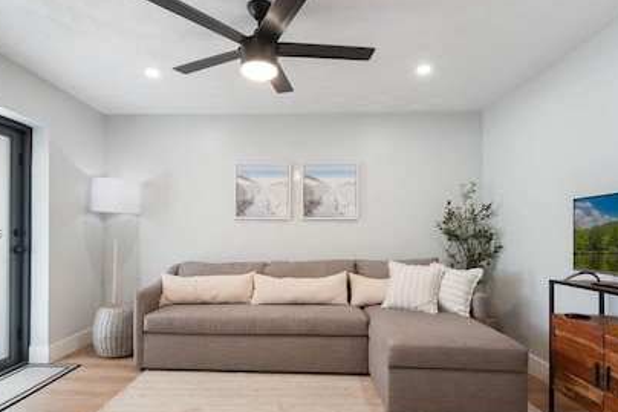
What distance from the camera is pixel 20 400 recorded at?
7.40ft

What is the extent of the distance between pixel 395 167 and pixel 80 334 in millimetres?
3587

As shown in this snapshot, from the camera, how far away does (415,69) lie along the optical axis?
298 cm

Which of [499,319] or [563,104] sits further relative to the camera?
[499,319]

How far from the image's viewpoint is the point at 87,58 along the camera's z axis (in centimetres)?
273

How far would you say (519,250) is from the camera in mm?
3244

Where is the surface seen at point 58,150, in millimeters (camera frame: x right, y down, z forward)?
(-2240, -474, 3229)

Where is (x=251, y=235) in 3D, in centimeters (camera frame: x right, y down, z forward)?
(-63, 34, 393)

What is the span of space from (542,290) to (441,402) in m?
1.38

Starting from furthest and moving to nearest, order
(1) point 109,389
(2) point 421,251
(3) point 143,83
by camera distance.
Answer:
1. (2) point 421,251
2. (3) point 143,83
3. (1) point 109,389

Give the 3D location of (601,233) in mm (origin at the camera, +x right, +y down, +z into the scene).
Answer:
(1618, 167, 2094)

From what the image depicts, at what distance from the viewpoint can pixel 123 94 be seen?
3.41 metres

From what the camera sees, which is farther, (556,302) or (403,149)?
(403,149)

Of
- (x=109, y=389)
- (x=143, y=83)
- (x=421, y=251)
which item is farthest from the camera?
(x=421, y=251)

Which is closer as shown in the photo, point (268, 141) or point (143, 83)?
point (143, 83)

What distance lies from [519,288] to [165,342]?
3.01 metres

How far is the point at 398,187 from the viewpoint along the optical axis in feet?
13.0

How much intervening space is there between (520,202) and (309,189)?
196cm

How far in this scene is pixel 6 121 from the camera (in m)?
2.91

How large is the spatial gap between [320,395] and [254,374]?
2.03 feet

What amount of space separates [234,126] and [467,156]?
8.16 feet

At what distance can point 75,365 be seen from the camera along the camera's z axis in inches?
114

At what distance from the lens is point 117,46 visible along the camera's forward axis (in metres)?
2.55
